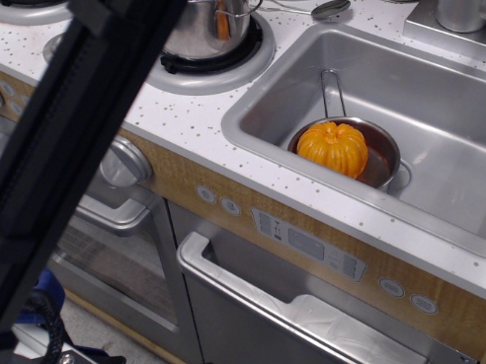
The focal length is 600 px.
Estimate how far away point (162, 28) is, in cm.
17.9
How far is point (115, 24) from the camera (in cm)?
16.7
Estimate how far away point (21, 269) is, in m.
0.187
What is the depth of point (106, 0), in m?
0.171
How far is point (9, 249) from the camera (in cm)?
17.9
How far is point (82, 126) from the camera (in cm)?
17.6
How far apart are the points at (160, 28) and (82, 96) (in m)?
0.030
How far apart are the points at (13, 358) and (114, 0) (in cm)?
18.0
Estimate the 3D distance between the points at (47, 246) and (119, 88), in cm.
5.7
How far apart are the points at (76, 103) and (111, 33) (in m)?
0.022
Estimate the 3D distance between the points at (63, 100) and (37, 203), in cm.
3.3
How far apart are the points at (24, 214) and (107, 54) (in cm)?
5.4
